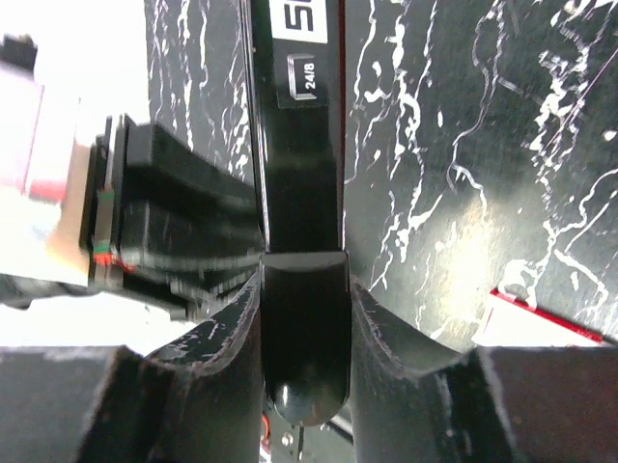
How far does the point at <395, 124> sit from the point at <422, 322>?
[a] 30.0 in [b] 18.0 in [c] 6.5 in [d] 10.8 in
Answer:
[c]
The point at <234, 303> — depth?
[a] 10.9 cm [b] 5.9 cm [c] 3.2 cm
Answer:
[a]
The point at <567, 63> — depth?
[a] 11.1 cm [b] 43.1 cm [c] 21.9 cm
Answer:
[c]
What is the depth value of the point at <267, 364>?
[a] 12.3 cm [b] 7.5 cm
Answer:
[a]
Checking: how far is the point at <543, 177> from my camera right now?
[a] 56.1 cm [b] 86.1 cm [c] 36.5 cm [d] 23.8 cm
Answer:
[d]
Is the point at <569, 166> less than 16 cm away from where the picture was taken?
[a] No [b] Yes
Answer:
[a]
